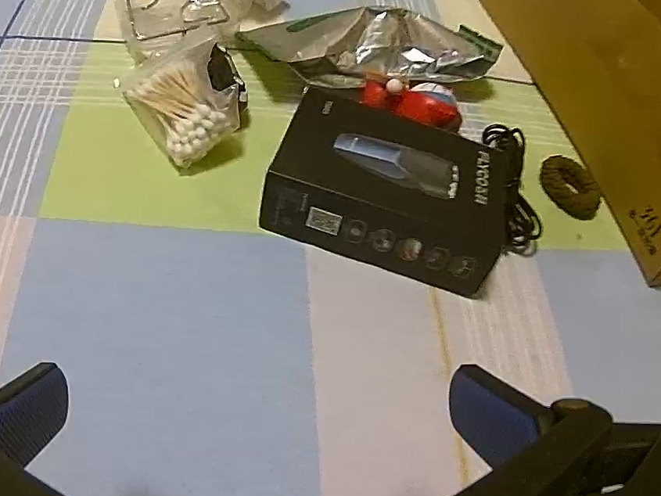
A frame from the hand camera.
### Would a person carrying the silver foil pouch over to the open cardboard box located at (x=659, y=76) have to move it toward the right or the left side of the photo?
Right

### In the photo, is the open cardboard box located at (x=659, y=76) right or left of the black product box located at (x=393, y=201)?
Right

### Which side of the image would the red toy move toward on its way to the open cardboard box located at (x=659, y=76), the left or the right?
Right

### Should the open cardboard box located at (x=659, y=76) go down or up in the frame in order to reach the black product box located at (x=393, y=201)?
Down

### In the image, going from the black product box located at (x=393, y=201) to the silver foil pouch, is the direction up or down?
Up

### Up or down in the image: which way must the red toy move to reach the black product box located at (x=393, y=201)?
Down

